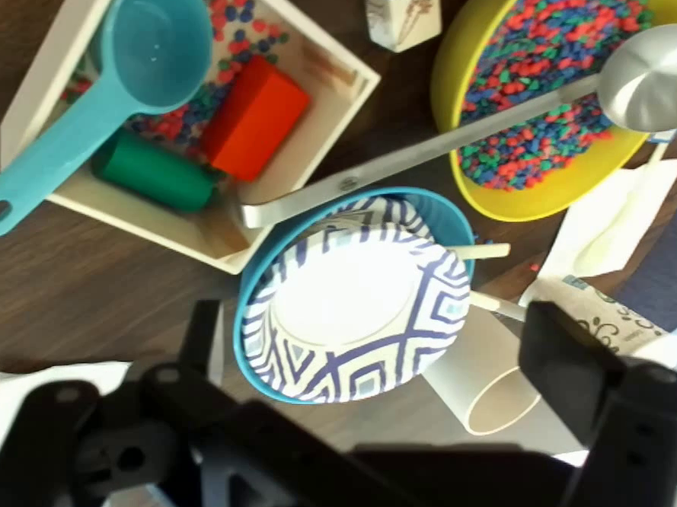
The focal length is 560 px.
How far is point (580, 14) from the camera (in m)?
0.33
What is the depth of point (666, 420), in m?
0.09
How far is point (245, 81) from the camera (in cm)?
30.2
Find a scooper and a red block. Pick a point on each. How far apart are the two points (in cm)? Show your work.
Scooper: at (659, 84), depth ≈ 33.9 cm
Red block: at (249, 128), depth ≈ 30.0 cm
Gap across the image ≈ 25.0 cm
Depth gap = 33.9 - 30.0 = 3.9 cm
Distance = √(gap across the image² + depth gap²) = √(25.0² + 3.9²) = 25.3 cm
